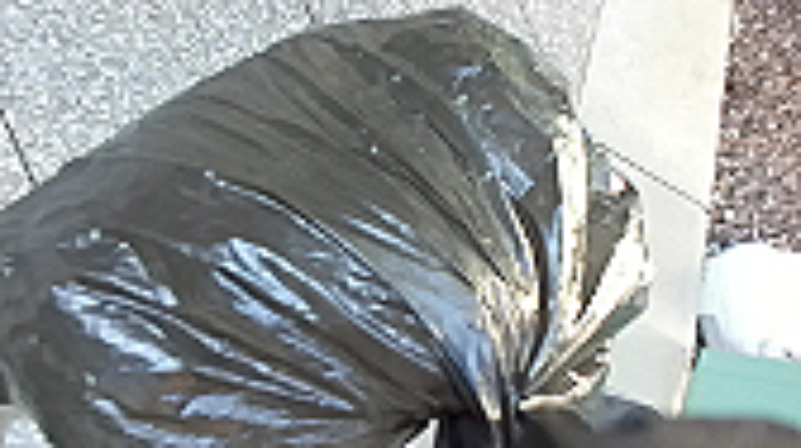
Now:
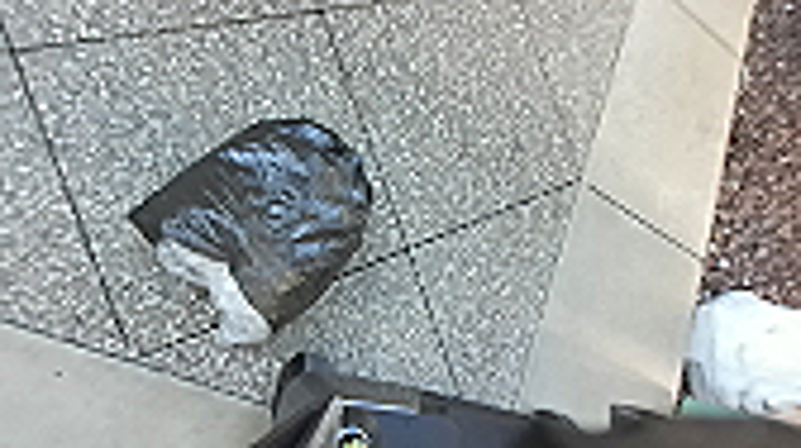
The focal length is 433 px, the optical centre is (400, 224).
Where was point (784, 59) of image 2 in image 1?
[774, 6]
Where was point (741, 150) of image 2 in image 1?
[737, 97]
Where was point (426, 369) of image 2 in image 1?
hidden
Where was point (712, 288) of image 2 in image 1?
[721, 240]
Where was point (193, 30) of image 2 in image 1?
out of view
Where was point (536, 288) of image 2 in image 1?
hidden
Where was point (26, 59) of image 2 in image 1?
out of view
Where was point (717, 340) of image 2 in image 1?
[730, 291]
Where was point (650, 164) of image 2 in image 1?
[645, 111]
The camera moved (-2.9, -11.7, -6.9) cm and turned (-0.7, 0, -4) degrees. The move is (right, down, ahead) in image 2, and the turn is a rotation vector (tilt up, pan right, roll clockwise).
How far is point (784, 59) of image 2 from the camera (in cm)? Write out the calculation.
Match in image 1: (774, 6)
Lens distortion: small
With the camera's turn undone = (774, 6) rotated by (0.7, 0, 4) degrees = (791, 26)
Parallax in y = 26 - 59 = -33 px
Pixels from centre = 26 - 224 = -198 px
Depth = (focal length * move down - pixels from centre * move ahead) / parallax = (433 * (-11.7) - (-198) * (-6.9)) / (-33) = (-5066.1 - 1366.2) / (-33) = -6432.3 / (-33) = 194.9 cm
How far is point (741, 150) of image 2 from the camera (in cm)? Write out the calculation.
Match in image 1: (737, 97)
Lens distortion: small
With the camera's turn undone = (737, 97) rotated by (0.7, 0, 4) degrees = (746, 115)
Parallax in y = 115 - 150 = -35 px
Pixels from centre = 115 - 224 = -109 px
Depth = (focal length * move down - pixels from centre * move ahead) / parallax = (433 * (-11.7) - (-109) * (-6.9)) / (-35) = (-5066.1 - 752.1) / (-35) = -5818.2 / (-35) = 166.2 cm
